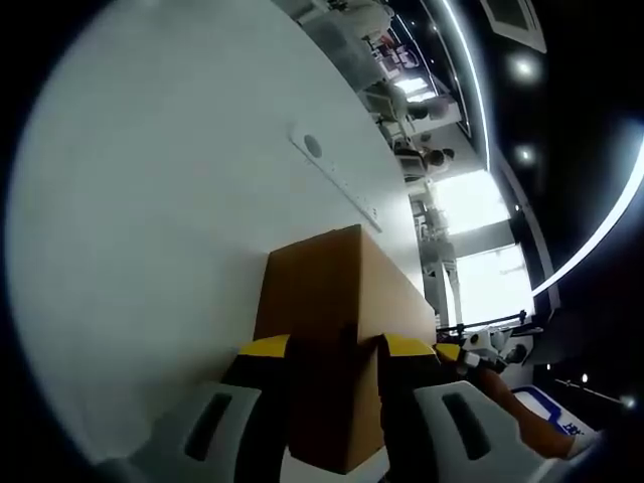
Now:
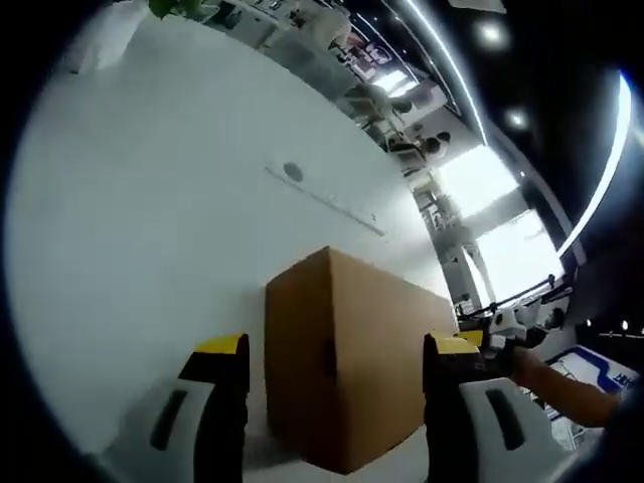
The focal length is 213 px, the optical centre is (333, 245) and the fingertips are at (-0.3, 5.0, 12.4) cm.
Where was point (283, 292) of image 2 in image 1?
[292, 262]
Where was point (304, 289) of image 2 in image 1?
[323, 262]
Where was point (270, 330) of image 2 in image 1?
[265, 301]
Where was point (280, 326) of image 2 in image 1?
[281, 298]
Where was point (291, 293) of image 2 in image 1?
[304, 265]
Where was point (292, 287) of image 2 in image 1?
[306, 258]
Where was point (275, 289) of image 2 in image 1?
[281, 258]
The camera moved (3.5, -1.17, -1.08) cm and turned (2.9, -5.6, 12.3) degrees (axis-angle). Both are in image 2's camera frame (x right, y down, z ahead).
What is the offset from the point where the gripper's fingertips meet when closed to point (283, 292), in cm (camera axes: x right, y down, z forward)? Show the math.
Match in image 1: (292, 262)
Lens distortion: small
Corrected for the turn = (292, 262) rotated by (-2.9, 5.6, -12.3) degrees = (319, 279)
Shift in x = 319 - 283 = 36 px
Pixels from centre = 319 - 333 = -14 px
Depth = (focal length * move right - pixels from centre * move ahead) / shift = (213 * 3.5 - (-14) * (-1.08)) / 36 = (745.5 - 15.12) / 36 = 730.38 / 36 = 20.3 cm
Right of the camera: about -4.9 cm
Down from the camera: about 4.7 cm
From the fingertips = (right, down, depth) - fingertips = (-4.9, 4.7, 20.3) - (-0.3, 5.0, 12.4) = (-4.6, -0.3, 7.9) cm
Between the fingers? no
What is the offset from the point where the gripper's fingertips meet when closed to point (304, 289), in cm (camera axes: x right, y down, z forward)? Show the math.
Match in image 1: (323, 262)
Lens distortion: small
Corrected for the turn = (323, 262) rotated by (-2.9, 5.6, -12.3) degrees = (349, 272)
Shift in x = 349 - 304 = 45 px
Pixels from centre = 349 - 333 = 16 px
Depth = (focal length * move right - pixels from centre * move ahead) / shift = (213 * 3.5 - 16 * (-1.08)) / 45 = (745.5 - (-17.28)) / 45 = 762.78 / 45 = 17.0 cm
Right of the camera = (x - centre x) * depth / focal length = (304 - 333) * 17.0 / 213 = -2.3 cm
Down from the camera = (y - centre y) * depth / focal length = (289 - 245) * 17.0 / 213 = 3.5 cm
From the fingertips = (right, down, depth) - fingertips = (-2.3, 3.5, 17.0) - (-0.3, 5.0, 12.4) = (-2.0, -1.5, 4.6) cm
Between the fingers? no
